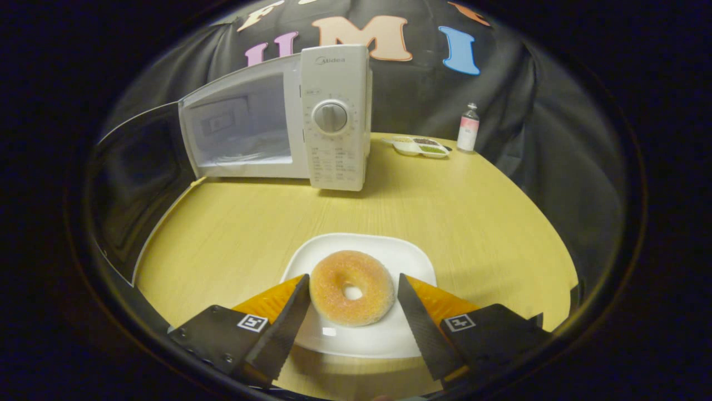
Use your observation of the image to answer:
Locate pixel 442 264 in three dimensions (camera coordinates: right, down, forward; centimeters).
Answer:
(9.5, 7.7, 17.4)

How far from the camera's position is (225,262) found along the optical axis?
16.7 cm

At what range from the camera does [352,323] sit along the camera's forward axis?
11.0 centimetres

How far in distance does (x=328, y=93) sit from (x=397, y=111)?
1.581ft

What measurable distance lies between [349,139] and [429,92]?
524mm

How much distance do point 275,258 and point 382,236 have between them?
0.416 ft

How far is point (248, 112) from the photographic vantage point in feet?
0.884

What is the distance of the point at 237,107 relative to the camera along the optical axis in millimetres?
259

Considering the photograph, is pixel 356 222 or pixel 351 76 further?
pixel 356 222

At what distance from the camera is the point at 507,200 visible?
27.7 cm

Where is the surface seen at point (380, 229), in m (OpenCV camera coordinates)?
(0.029, 0.035, 0.223)

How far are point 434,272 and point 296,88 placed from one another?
0.312 meters

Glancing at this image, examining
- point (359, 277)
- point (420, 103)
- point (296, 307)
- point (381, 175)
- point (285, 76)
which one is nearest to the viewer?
point (296, 307)

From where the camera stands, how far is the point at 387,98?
1.729 ft

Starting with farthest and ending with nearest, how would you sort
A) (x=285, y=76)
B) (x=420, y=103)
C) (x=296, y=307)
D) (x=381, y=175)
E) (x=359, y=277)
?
1. (x=420, y=103)
2. (x=381, y=175)
3. (x=285, y=76)
4. (x=359, y=277)
5. (x=296, y=307)

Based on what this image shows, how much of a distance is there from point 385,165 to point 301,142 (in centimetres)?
19.6

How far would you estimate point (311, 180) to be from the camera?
0.265 m

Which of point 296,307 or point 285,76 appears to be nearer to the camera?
point 296,307

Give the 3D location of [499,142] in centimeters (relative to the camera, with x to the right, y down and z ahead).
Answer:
(63.8, -31.5, 57.1)

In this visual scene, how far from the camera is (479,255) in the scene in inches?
7.06

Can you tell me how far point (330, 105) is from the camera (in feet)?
0.608

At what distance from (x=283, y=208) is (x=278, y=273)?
0.124 m

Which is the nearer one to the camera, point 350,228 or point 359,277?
point 359,277
